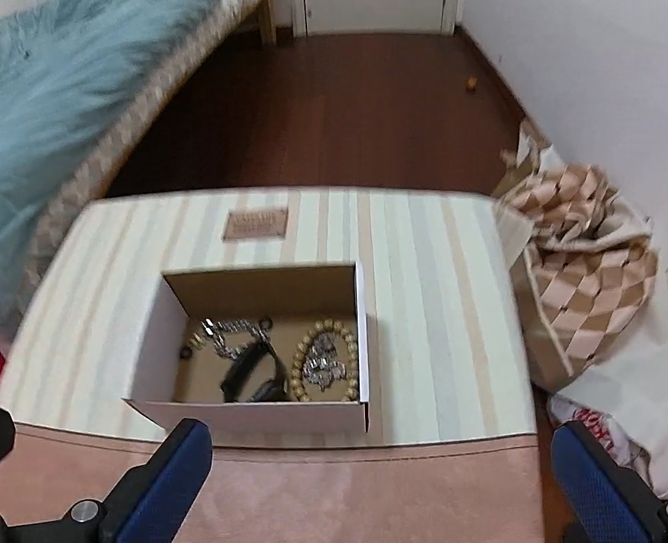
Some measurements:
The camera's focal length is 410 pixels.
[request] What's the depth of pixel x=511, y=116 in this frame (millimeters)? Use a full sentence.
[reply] The camera is separated from pixel x=511, y=116 by 1440 mm.
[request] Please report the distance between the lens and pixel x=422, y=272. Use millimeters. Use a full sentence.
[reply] From where the picture was taken, pixel x=422, y=272 is about 409 mm away.
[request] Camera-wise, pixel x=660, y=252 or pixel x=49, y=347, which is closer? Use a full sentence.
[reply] Of pixel x=660, y=252 and pixel x=49, y=347, the shallower in depth is pixel x=49, y=347.
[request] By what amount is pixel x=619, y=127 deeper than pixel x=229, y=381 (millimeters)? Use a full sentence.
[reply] The difference in camera distance, pixel x=619, y=127 minus pixel x=229, y=381, is 432 mm.
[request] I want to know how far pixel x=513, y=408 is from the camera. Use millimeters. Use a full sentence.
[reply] The distance from the camera to pixel x=513, y=408 is 310 mm.
